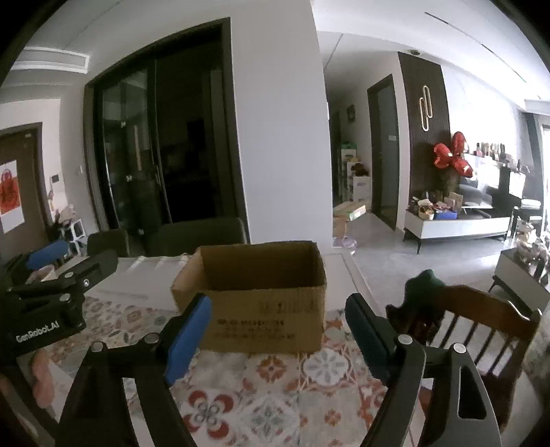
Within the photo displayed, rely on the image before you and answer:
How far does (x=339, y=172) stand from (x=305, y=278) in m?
3.797

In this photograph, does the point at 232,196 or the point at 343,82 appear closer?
the point at 232,196

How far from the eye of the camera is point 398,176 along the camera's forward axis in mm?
2374

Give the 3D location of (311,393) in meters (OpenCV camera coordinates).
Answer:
(0.050, 0.237, 0.255)

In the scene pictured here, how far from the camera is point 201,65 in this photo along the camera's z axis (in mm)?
1185

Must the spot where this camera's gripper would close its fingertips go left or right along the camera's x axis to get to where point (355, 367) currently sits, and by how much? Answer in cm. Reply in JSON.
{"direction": "right", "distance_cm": 12.7}

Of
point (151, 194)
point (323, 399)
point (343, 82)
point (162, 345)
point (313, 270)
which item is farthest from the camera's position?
point (343, 82)

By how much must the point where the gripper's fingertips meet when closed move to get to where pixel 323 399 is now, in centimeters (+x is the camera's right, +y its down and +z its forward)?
(6.5, 20.4, 11.3)

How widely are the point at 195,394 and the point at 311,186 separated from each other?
1.320 meters

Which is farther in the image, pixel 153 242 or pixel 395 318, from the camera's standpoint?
pixel 153 242

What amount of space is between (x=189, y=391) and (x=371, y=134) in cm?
365.3

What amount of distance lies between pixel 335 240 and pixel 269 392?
1.720 m

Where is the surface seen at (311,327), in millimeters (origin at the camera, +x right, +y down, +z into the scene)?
(50, 137, 298)

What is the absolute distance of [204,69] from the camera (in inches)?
47.50

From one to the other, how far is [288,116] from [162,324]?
4.251ft

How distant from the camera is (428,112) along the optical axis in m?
1.618

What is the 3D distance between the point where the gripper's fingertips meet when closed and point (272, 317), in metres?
0.182

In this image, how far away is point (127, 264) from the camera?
69.2cm

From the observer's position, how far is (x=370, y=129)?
9.510 ft

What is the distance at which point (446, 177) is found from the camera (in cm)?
184.3

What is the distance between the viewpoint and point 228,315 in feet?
0.966

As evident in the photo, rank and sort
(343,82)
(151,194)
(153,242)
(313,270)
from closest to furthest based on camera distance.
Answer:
(313,270) < (151,194) < (153,242) < (343,82)

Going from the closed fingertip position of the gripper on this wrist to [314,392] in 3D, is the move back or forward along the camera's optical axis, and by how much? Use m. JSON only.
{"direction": "forward", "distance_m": 0.128}

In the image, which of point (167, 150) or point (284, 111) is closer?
point (284, 111)

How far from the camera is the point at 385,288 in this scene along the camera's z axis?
5.107ft

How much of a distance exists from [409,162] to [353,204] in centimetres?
88.5

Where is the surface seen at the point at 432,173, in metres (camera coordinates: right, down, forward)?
(1.809, -0.743, 1.934)
